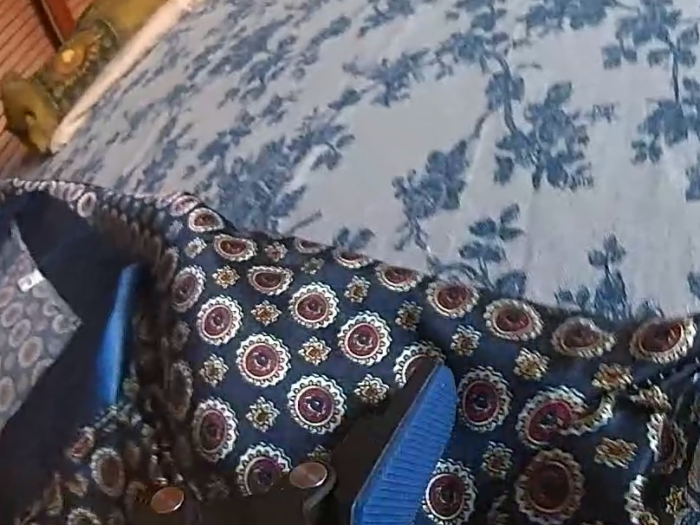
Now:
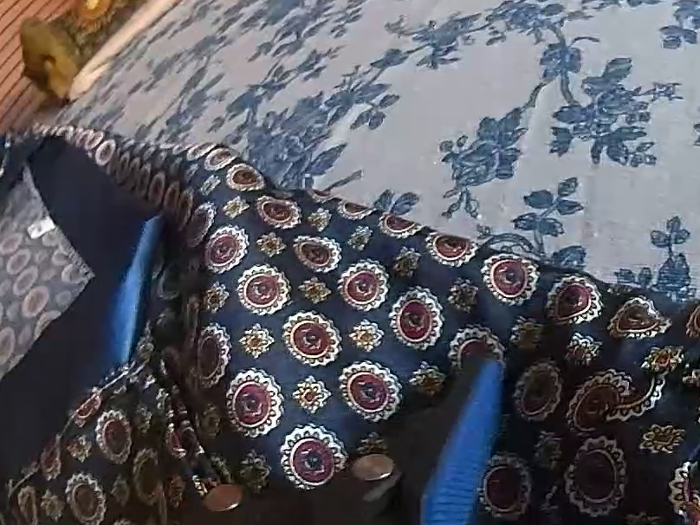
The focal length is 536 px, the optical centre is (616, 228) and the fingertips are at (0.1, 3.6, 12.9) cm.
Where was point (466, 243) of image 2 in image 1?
[414, 273]
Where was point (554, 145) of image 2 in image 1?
[498, 173]
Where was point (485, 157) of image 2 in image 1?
[433, 190]
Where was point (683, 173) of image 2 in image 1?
[620, 192]
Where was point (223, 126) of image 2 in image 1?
[195, 174]
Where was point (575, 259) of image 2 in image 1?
[517, 284]
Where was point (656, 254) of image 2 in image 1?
[593, 273]
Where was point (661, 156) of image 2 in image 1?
[599, 177]
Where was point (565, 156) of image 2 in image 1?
[507, 184]
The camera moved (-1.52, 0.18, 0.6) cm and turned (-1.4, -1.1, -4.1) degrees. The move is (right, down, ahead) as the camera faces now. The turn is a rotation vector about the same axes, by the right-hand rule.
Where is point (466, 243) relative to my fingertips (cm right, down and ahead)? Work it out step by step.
In image 1: (414, 273)
Lens distortion: too large to triangulate
Estimated depth: about 13.6 cm
Right of the camera = (x - centre x) * depth / focal length = (466 - 616) * 13.6 / 536 = -3.8 cm
Down from the camera = (y - centre y) * depth / focal length = (243 - 228) * 13.6 / 536 = 0.4 cm
From the fingertips = (right, down, depth) - fingertips = (-3.8, 0.4, 13.6) - (0.1, 3.6, 12.9) = (-3.9, -3.2, 0.7) cm
Between the fingers? no
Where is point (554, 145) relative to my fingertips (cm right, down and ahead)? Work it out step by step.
In image 1: (498, 173)
Lens distortion: small
With the camera's turn undone = (498, 173) rotated by (1.4, 1.1, 4.1) degrees = (513, 152)
Parallax in x = 513 - 554 = -41 px
Pixels from centre = 513 - 616 = -103 px
Depth = (focal length * move right - pixels from centre * move ahead) / parallax = (536 * (-1.52) - (-103) * 0.6) / (-41) = (-814.72 - (-61.8)) / (-41) = -752.92 / (-41) = 18.4 cm
Right of the camera = (x - centre x) * depth / focal length = (554 - 616) * 18.4 / 536 = -2.1 cm
Down from the camera = (y - centre y) * depth / focal length = (145 - 228) * 18.4 / 536 = -2.8 cm
From the fingertips = (right, down, depth) - fingertips = (-2.1, -2.8, 18.4) - (0.1, 3.6, 12.9) = (-2.2, -6.4, 5.5) cm
Between the fingers? no
